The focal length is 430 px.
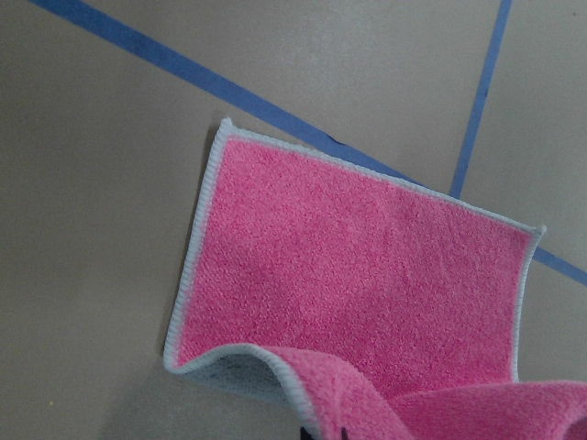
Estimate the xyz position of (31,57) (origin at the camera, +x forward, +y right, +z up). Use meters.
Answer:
(0.168, -0.104, 0.065)

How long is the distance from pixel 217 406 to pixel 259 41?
18.2 cm

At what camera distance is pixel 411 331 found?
265 mm

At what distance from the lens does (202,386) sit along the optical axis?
0.678 feet

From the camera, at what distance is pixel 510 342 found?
1.025ft

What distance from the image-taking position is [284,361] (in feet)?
0.511

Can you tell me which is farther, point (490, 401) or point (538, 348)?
point (538, 348)

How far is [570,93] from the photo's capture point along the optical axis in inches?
13.17

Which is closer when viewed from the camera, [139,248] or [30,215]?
[30,215]

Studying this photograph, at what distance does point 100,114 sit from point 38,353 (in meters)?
0.103

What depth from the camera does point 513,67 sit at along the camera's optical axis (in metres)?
0.301

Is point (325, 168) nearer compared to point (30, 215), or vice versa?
point (30, 215)

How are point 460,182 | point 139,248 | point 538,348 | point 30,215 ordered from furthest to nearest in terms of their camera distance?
point 538,348 → point 460,182 → point 139,248 → point 30,215

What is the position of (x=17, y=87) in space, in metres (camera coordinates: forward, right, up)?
(0.166, -0.108, 0.053)

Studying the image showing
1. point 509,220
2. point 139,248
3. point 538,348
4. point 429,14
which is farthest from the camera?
point 538,348

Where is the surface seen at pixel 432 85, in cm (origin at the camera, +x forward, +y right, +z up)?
(26.6, 8.7, 8.5)

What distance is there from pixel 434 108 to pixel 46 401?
0.258 metres

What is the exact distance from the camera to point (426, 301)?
269 millimetres

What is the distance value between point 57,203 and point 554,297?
0.354m

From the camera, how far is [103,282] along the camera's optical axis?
0.607 ft

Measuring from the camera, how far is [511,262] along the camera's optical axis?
309mm

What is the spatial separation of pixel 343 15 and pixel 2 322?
0.721ft

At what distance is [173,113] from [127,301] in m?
0.087
